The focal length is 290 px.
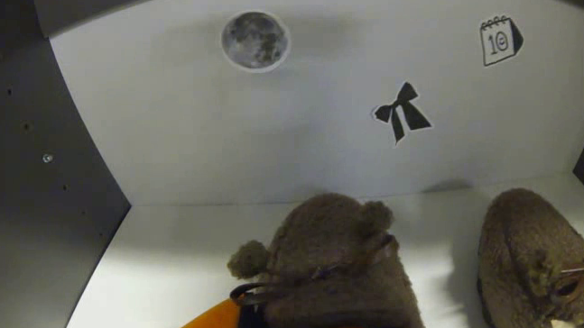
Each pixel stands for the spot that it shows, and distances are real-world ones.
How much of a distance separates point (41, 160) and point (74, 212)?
0.06m

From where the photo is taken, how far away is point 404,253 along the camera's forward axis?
7.87 inches

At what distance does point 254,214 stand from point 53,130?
18.8cm

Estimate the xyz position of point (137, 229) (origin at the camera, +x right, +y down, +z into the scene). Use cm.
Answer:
(-14.5, 7.2, 23.9)

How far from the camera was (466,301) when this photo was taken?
0.15 metres

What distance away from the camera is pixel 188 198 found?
25.3 centimetres

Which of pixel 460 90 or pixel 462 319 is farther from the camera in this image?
pixel 460 90

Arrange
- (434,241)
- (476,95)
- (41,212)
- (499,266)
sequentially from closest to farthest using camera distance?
(499,266), (41,212), (476,95), (434,241)

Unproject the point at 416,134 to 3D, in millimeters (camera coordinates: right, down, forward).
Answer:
(95, -25, 205)

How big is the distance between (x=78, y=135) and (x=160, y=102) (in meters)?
0.09

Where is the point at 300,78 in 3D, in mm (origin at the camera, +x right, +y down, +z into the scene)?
(6, -62, 179)

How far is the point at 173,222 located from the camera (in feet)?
0.81

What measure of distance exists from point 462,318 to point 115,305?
25.3cm

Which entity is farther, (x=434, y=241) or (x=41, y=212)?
(x=434, y=241)

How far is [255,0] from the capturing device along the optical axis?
0.14 metres

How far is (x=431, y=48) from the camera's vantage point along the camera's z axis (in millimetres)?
160

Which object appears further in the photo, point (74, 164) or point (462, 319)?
point (74, 164)

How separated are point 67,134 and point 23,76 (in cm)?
6.8

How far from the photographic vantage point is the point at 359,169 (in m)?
0.23

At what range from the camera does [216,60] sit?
169 mm

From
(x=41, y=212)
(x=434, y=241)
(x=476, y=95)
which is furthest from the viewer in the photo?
(x=434, y=241)

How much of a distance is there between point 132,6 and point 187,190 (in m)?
0.18

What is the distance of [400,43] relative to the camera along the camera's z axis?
160 mm
